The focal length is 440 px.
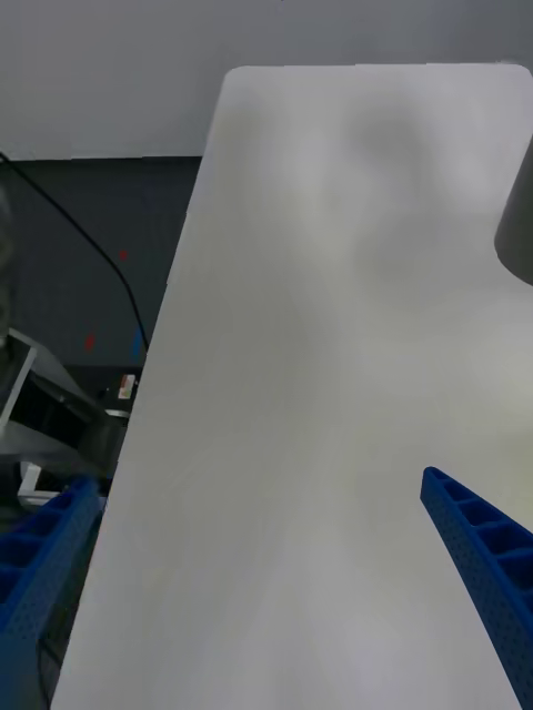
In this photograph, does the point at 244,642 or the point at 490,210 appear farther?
the point at 490,210

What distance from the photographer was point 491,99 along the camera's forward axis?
79.1 centimetres

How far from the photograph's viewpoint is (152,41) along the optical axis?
1.568 m

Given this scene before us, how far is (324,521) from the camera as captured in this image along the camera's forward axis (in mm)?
393

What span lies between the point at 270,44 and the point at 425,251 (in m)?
1.415

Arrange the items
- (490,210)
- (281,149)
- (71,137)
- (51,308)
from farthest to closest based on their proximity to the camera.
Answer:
(71,137) → (51,308) → (281,149) → (490,210)

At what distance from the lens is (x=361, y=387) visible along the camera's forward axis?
470 millimetres

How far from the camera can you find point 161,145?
74.82 inches

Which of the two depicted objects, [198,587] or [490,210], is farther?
[490,210]

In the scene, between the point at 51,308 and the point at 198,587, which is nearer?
the point at 198,587

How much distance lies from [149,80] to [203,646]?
1913 millimetres

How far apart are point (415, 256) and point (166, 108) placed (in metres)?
1.599

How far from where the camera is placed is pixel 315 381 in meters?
0.476

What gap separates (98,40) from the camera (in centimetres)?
157.3

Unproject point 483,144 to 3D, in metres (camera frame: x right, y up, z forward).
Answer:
(0.366, 0.354, 0.713)

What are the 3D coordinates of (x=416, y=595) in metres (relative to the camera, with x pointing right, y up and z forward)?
(0.128, -0.196, 0.358)

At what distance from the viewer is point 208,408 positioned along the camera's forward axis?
0.458 m

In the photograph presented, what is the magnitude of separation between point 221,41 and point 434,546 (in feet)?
5.900

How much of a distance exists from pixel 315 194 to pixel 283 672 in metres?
0.591

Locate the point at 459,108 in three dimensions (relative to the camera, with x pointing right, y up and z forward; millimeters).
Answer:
(356, 454, 780)

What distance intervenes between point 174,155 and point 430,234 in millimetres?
1645

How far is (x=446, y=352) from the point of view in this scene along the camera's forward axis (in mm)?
490

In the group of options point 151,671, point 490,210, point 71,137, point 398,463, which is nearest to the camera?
point 151,671
